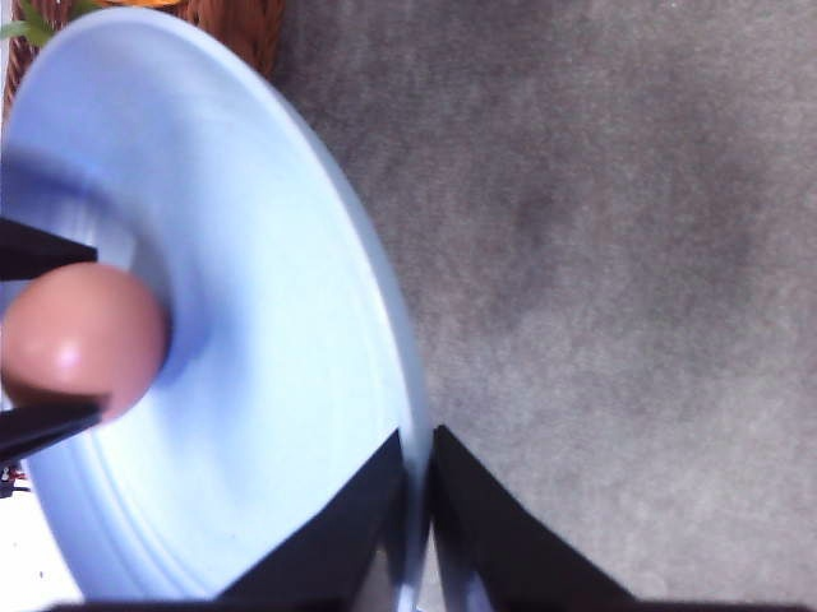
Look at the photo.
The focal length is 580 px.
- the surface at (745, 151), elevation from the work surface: 0 millimetres
